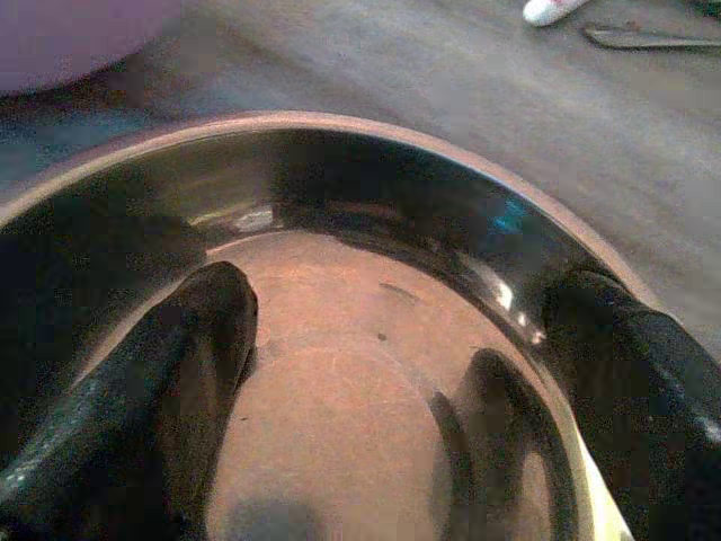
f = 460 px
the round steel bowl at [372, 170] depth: 11.7 cm
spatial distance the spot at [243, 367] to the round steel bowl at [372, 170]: 5.8 cm
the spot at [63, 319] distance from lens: 9.4 cm
